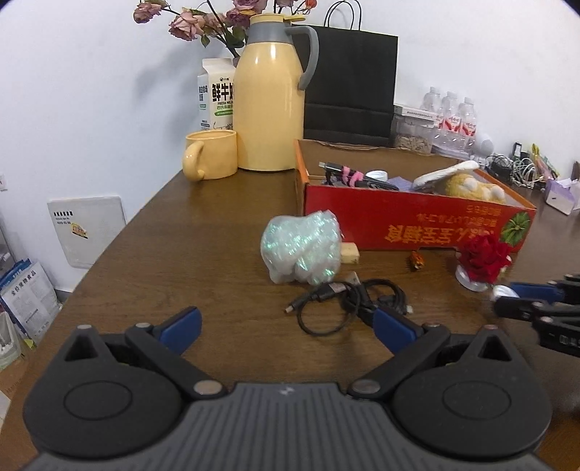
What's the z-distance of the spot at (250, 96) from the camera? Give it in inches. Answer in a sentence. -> The spot at (250, 96) sits 16.8 inches from the camera.
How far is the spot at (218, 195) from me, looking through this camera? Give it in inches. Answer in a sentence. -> The spot at (218, 195) has a depth from the camera of 15.7 inches.
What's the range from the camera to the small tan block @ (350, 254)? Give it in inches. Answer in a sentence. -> The camera sees the small tan block @ (350, 254) at a depth of 10.0 inches.
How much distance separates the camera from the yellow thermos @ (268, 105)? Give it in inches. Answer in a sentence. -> Seen from the camera, the yellow thermos @ (268, 105) lies at a depth of 17.0 inches.
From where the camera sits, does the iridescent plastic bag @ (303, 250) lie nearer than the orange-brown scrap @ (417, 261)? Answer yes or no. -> yes
